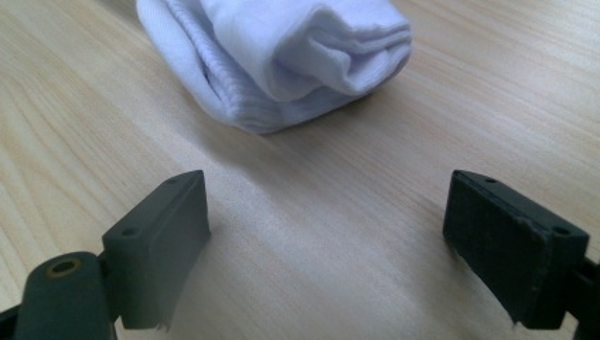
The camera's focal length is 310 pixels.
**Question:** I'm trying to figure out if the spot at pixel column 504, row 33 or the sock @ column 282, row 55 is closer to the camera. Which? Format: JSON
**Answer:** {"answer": "sock @ column 282, row 55"}

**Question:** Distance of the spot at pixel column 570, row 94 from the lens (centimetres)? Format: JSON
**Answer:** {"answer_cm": 13.2}

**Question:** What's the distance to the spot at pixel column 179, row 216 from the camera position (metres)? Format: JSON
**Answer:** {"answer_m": 0.072}

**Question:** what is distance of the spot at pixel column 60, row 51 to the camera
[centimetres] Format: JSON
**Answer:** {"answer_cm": 14.4}

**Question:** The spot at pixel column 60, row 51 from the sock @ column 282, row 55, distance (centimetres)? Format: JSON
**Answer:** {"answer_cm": 13.4}

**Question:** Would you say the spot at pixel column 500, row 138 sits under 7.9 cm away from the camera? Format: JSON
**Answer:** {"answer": false}

